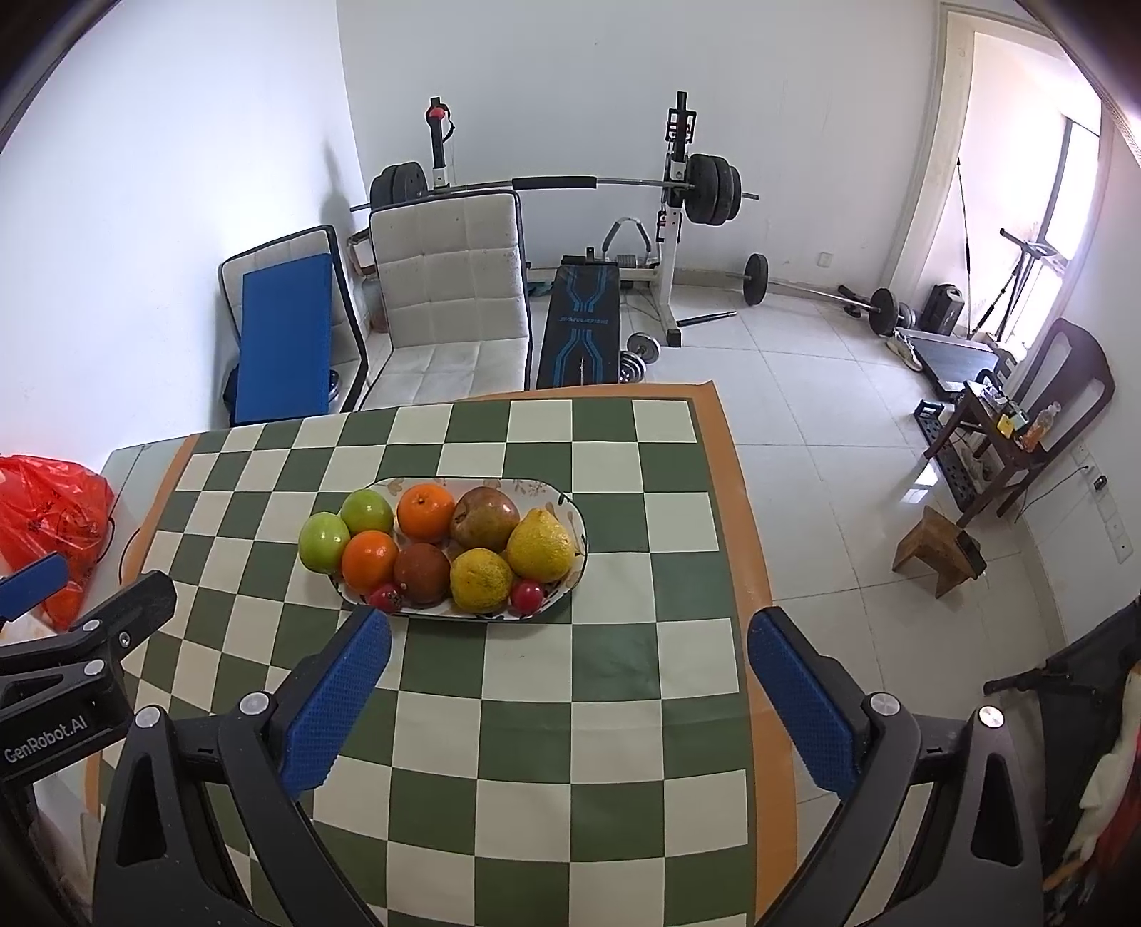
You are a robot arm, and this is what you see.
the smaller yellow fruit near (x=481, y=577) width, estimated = 5 centimetres.
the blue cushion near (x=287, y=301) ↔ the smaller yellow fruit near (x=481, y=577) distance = 102 centimetres.
